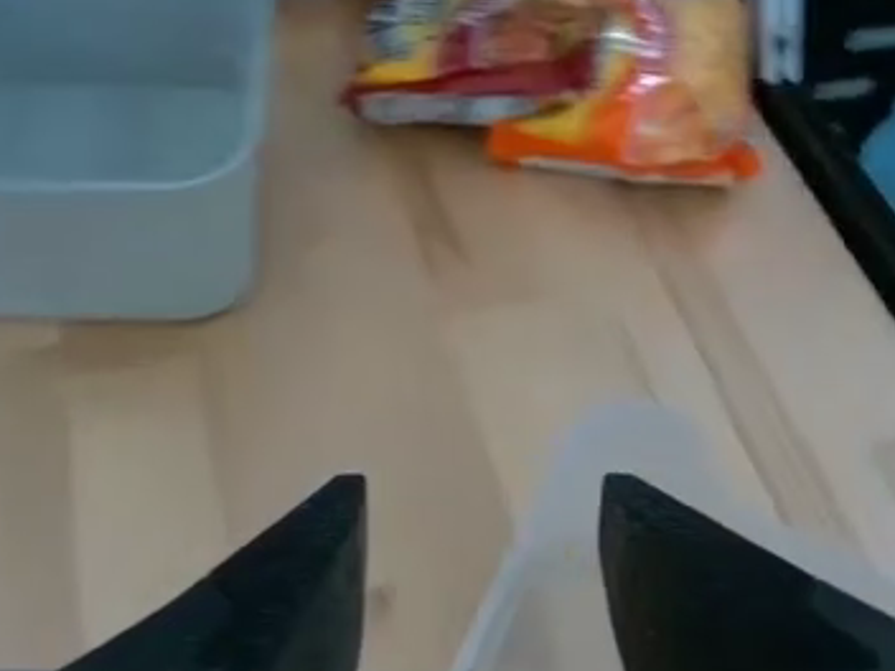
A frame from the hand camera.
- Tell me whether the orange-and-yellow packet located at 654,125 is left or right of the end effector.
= right
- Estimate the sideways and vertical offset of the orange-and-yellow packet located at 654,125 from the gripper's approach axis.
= right: 9.4 cm; up: 3.1 cm
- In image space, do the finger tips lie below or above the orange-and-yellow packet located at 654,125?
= below
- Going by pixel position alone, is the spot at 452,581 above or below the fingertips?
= below
